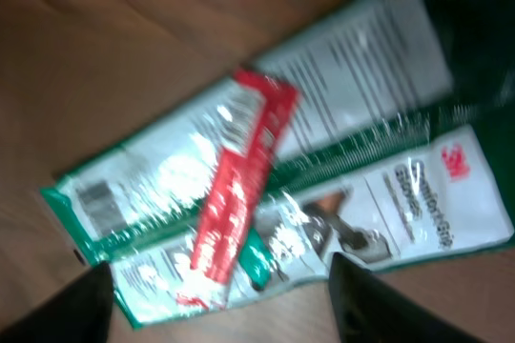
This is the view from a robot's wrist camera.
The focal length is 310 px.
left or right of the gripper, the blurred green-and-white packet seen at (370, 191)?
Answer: right
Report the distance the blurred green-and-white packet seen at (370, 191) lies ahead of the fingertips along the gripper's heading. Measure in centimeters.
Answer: 6.7
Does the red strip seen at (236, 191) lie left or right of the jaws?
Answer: right
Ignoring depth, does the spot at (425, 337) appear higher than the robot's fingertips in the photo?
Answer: no
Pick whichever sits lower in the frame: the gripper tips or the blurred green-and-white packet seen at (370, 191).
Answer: the gripper tips
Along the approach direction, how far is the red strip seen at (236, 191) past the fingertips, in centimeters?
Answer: 8.6
